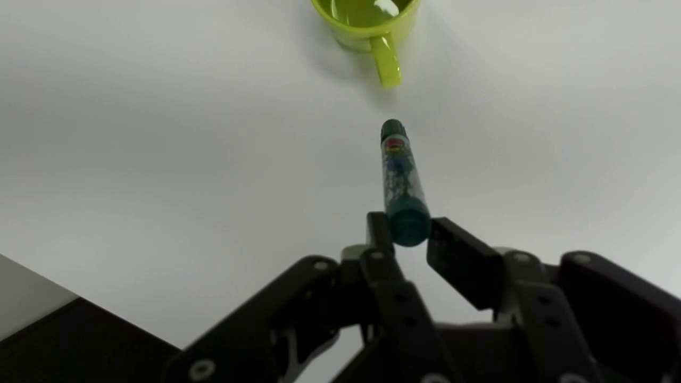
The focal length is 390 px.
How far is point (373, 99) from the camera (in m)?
0.37
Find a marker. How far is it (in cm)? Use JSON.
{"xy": [401, 173], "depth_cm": 19.2}
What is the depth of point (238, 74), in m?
0.38
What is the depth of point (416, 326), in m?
0.09
